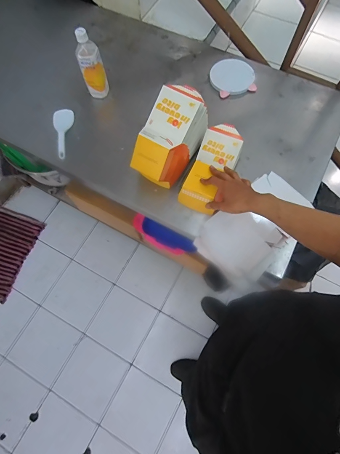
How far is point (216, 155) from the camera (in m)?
0.667
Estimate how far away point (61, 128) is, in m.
0.826
